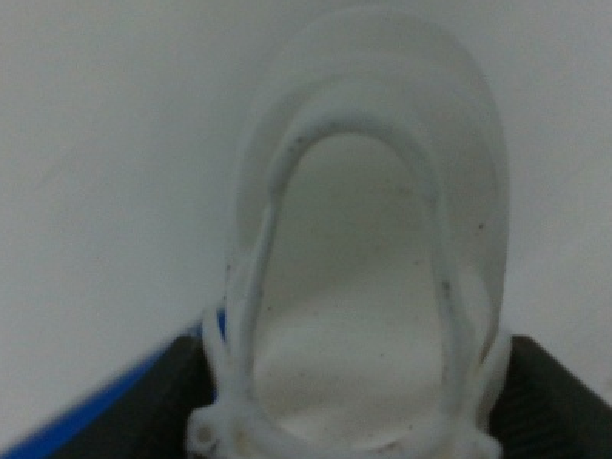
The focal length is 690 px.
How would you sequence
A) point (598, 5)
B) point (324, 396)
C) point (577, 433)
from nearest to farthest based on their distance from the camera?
point (577, 433) → point (324, 396) → point (598, 5)

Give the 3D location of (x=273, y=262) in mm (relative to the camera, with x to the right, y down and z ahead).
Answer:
(-6, 6, 133)

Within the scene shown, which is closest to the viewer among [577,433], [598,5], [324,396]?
[577,433]

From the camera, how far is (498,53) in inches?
6.79

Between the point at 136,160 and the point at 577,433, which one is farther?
the point at 136,160

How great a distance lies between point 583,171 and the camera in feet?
0.57

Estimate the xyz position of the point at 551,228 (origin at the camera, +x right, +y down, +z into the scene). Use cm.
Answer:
(6.2, 0.0, 17.8)

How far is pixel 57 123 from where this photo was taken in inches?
7.37

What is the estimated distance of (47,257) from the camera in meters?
0.19

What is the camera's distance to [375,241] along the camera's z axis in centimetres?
13.4

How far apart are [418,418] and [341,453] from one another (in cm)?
2.1

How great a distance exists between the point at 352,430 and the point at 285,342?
19 mm

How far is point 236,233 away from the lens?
18.0cm

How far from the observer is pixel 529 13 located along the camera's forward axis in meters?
0.17

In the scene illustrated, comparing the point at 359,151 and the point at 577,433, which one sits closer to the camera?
the point at 577,433

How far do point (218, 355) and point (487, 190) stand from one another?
0.09m

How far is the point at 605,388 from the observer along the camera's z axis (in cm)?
18.4

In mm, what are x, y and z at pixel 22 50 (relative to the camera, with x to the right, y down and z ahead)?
(-76, -48, 185)

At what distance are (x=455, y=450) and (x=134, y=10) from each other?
0.13 m

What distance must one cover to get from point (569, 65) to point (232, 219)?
93 mm

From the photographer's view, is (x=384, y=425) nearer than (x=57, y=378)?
Yes

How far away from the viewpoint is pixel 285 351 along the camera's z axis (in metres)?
0.12

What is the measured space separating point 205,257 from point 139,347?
0.106ft
